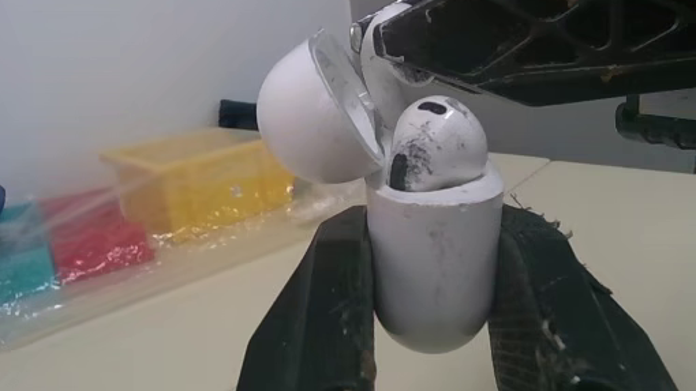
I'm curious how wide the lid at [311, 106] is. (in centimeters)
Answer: 1.7 cm
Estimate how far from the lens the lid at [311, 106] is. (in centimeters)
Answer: 7.3 cm
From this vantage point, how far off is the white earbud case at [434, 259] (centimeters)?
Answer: 7.4 cm
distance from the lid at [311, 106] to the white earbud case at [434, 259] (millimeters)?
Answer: 27 mm
